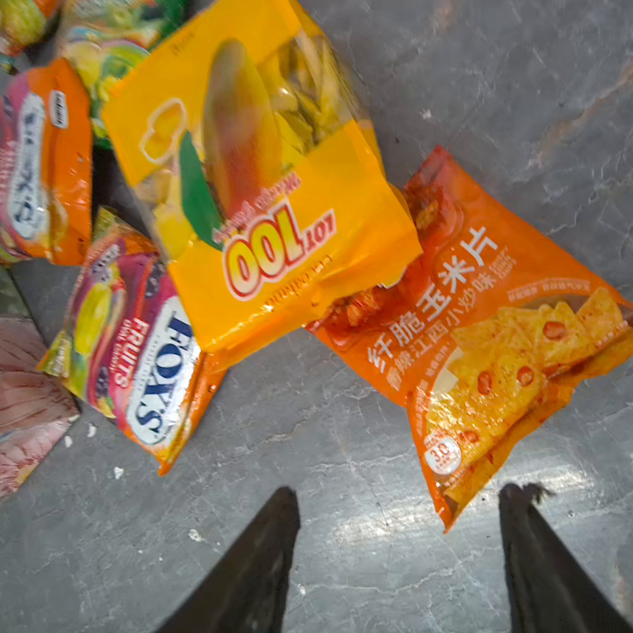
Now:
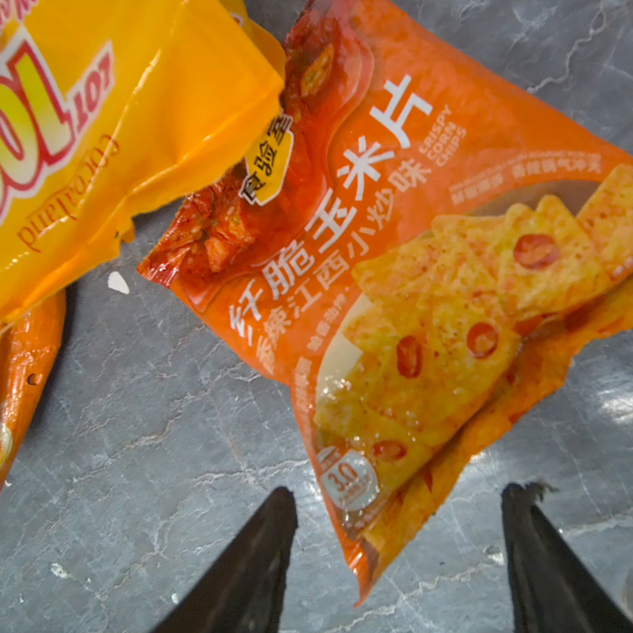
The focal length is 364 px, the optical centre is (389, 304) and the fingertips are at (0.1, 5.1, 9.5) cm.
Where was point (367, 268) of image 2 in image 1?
[460, 333]
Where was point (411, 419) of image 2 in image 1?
[483, 419]
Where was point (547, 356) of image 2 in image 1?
[560, 387]
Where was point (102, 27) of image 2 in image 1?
[331, 202]
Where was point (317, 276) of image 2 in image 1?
[428, 334]
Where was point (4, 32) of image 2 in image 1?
[275, 199]
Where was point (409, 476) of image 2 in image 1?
[479, 456]
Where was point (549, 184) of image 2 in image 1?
[562, 295]
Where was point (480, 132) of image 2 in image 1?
[524, 262]
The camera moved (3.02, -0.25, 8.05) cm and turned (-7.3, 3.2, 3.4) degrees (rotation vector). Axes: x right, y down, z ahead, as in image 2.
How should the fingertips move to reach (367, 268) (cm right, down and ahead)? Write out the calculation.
In image 1: (460, 333)
Lens distortion: small
Without the rotation = (460, 333) rotated by (7.3, -3.2, -3.4) degrees = (439, 283)
Shift in x = 439 - 367 = 72 px
Pixels from centre = 439 - 389 = 50 px
Depth = (focal length * move right - pixels from centre * move ahead) / shift = (364 * 3.02 - 50 * 8.05) / 72 = (1099.28 - 402.5) / 72 = 696.78 / 72 = 9.7 cm
Right of the camera = (x - centre x) * depth / focal length = (367 - 389) * 9.7 / 364 = -0.6 cm
Down from the camera = (y - centre y) * depth / focal length = (268 - 304) * 9.7 / 364 = -1.0 cm
Offset = (right, down, depth) - fingertips = (-0.6, -1.0, 9.7) - (0.1, 5.1, 9.5) = (-0.7, -6.1, 0.2) cm
If I closed now, would that point be between the fingertips? no
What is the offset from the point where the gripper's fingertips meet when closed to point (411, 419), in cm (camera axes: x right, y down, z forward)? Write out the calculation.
In image 1: (483, 419)
Lens distortion: small, but non-square pixels can throw off triangulation
Depth by eye ~ 9.3 cm
Right of the camera = (x - centre x) * depth / focal length = (411 - 389) * 9.3 / 364 = 0.6 cm
Down from the camera = (y - centre y) * depth / focal length = (419 - 304) * 9.3 / 364 = 2.9 cm
Offset = (right, down, depth) - fingertips = (0.6, 2.9, 9.3) - (0.1, 5.1, 9.5) = (0.5, -2.2, -0.2) cm
If I closed now, would that point be between the fingertips? no
